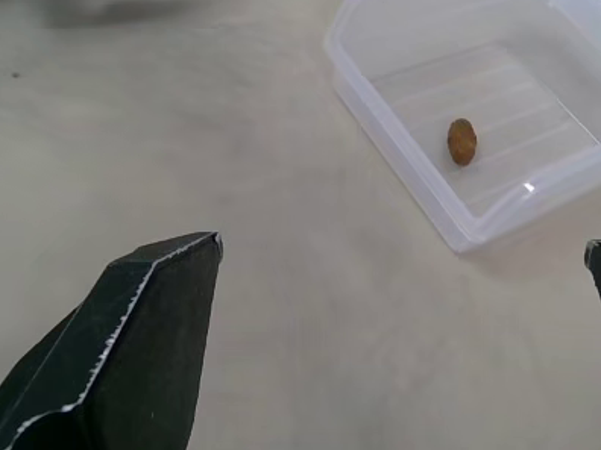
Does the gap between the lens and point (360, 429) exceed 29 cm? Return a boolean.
False
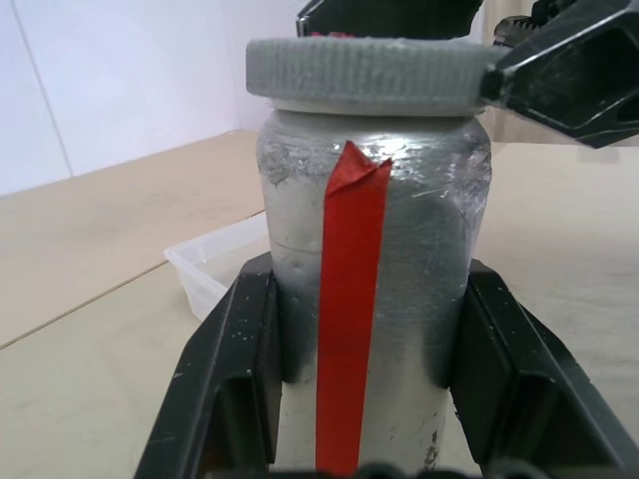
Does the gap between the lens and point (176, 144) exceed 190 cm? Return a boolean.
False
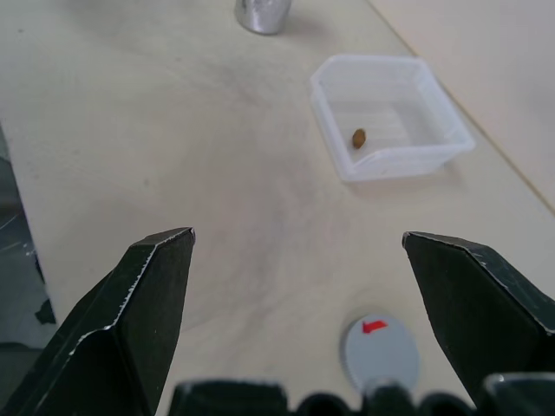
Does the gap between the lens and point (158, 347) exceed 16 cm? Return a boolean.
False
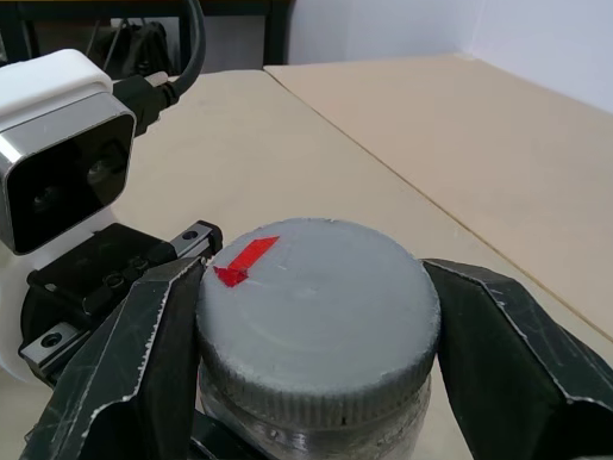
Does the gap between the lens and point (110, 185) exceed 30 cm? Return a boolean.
False
